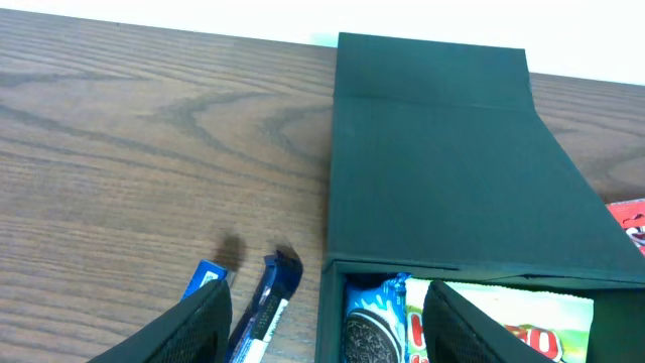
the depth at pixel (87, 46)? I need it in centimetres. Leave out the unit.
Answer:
32.8
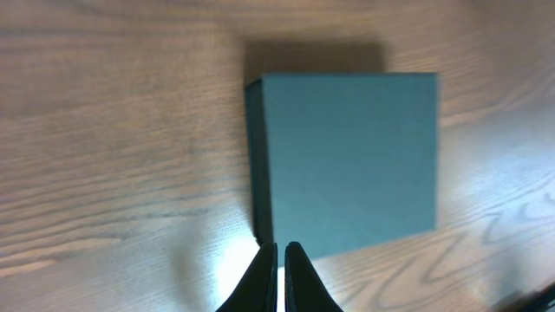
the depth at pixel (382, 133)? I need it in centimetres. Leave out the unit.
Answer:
29.8
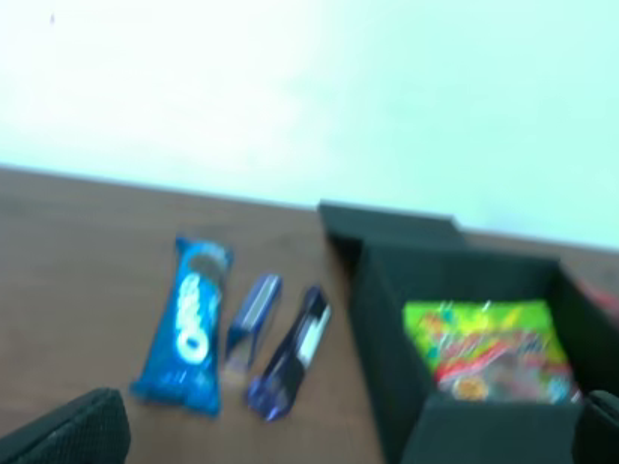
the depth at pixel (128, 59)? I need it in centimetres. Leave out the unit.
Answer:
59.4
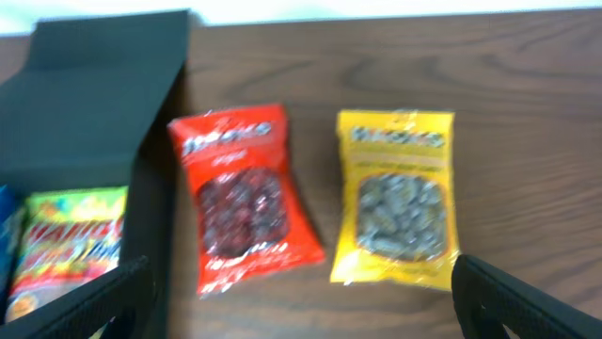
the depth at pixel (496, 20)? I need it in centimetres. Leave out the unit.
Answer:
38.0
